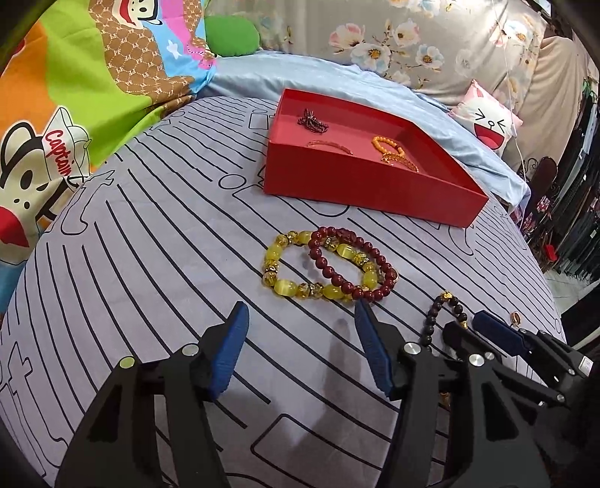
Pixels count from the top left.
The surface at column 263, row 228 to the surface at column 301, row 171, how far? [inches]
Roughly 2.1 inches.
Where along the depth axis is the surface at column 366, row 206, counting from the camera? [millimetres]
Depth: 203 millimetres.
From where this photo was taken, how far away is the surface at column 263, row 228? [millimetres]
169 millimetres.
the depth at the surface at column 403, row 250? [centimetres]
The camera is 18.4 centimetres from the surface at column 403, row 250.
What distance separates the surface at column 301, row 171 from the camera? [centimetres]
It's roughly 17.5 centimetres from the lens.
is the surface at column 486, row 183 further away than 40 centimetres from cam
yes
